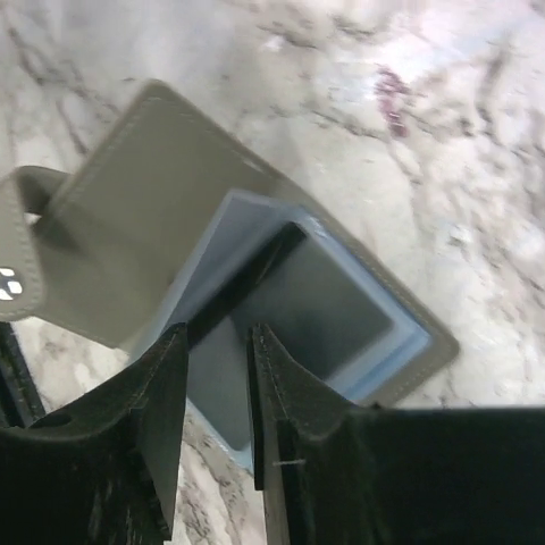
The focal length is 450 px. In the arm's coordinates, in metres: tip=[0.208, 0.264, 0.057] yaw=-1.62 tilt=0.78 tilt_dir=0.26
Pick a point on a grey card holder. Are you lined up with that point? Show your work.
Grey card holder: pixel (115, 261)
Going straight down, the gripper lands at: (247, 311)
Gap right in the image: about -0.038 m
Gap up in the image: about 0.023 m
Image right, in the arm's axes = (cos(yaw), sin(yaw)) = (cos(-1.62), sin(-1.62)) = (-0.049, -0.999)
Image up, in the arm's axes = (-sin(yaw), cos(yaw)) = (0.999, -0.049)
Move = gap right * image right + gap up * image up = -0.038 * (-0.049, -0.999) + 0.023 * (0.999, -0.049) = (0.025, 0.037) m
Target = tip + move = (0.208, 0.264) + (0.025, 0.037) = (0.233, 0.301) m
Length of the move = sqrt(0.025^2 + 0.037^2) = 0.045 m
Lined up (within 0.02 m)? 0.045 >= 0.02, so no
